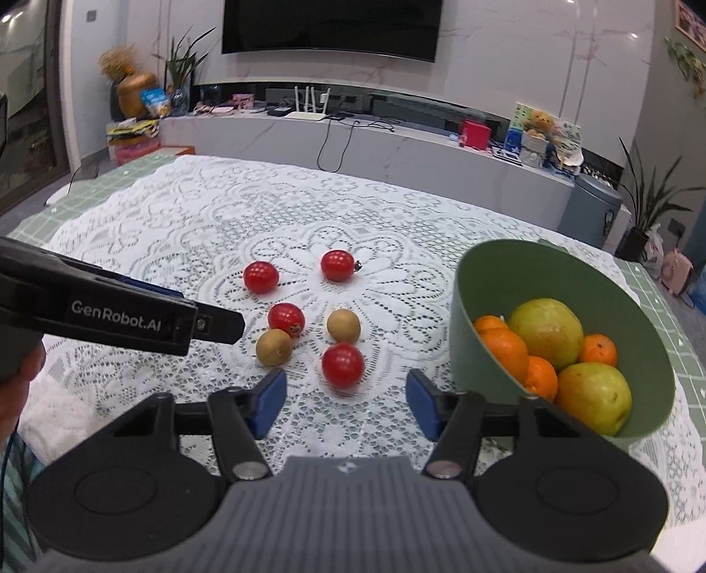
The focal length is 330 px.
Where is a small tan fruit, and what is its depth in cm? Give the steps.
Position in the image: (273, 349)
Edges: (260, 361), (287, 334)
Apparent size = sqrt((287 - 260)^2 + (361 - 334)^2) = 38 px
True size: about 2.7 cm
Depth = focal length * true size / apparent size = 330 * 2.7 / 38 = 23.4 cm
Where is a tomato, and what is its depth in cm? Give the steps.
Position in the image: (285, 317)
Edges: (269, 311), (304, 325)
Apparent size = sqrt((304 - 269)^2 + (325 - 311)^2) = 38 px
True size: about 2.9 cm
Depth = focal length * true size / apparent size = 330 * 2.9 / 38 = 25.2 cm
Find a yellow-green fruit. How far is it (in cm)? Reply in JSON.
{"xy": [550, 331], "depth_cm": 21.4}
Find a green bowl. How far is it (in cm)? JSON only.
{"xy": [498, 275], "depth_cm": 26.2}
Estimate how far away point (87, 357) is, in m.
0.211
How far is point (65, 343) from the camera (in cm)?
21.6
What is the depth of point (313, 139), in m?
1.509
